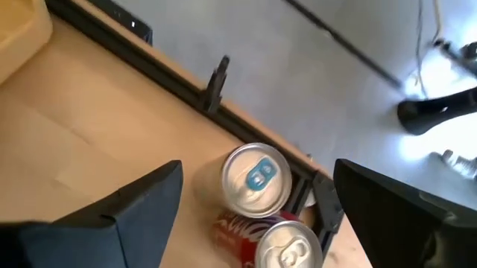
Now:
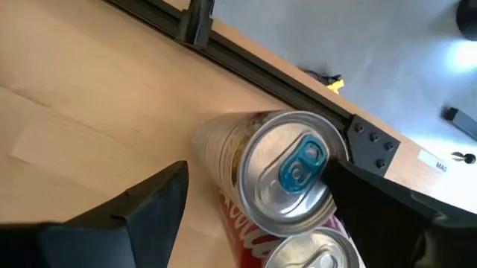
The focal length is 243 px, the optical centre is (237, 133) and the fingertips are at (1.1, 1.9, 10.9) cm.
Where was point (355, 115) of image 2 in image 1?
[317, 170]
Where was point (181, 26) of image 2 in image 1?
[201, 100]
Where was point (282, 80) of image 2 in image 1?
[262, 140]
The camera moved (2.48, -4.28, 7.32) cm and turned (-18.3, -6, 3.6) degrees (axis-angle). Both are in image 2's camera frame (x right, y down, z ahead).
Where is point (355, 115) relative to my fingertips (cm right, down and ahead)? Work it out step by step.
Same point in image 1: (317, 170)
Lens distortion: small
With the camera's turn undone = (317, 170) rotated by (18.3, 6, -3.6) degrees = (347, 85)
Shift in y = 85 - 115 = -30 px
Pixels from centre = 85 - 133 = -48 px
Depth = (focal length * move down - pixels from centre * move ahead) / shift = (243 * (-4.28) - (-48) * 7.32) / (-30) = (-1040.04 - (-351.36)) / (-30) = -688.68 / (-30) = 23.0 cm
Right of the camera = (x - centre x) * depth / focal length = (355 - 237) * 23.0 / 243 = 11.2 cm
Down from the camera = (y - centre y) * depth / focal length = (115 - 133) * 23.0 / 243 = -1.7 cm
From the fingertips = (right, down, depth) - fingertips = (11.2, -1.7, 23.0) - (1.1, 1.9, 10.9) = (10.1, -3.6, 12.1) cm
If I closed now, would that point be between the fingertips? no
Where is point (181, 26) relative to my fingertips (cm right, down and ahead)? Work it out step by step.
Same point in image 1: (201, 100)
Lens distortion: small
With the camera's turn undone = (201, 100) rotated by (18.3, 6, -3.6) degrees = (220, 17)
Shift in x = 220 - 181 = 39 px
Pixels from centre = 220 - 237 = -17 px
Depth = (focal length * move right - pixels from centre * move ahead) / shift = (243 * 2.48 - (-17) * 7.32) / 39 = (602.64 - (-124.44)) / 39 = 727.08 / 39 = 18.6 cm
Right of the camera: about -4.4 cm
Down from the camera: about -8.3 cm
From the fingertips = (right, down, depth) - fingertips = (-4.4, -8.3, 18.6) - (1.1, 1.9, 10.9) = (-5.5, -10.2, 7.7) cm
If I closed now, would that point be between the fingertips? no
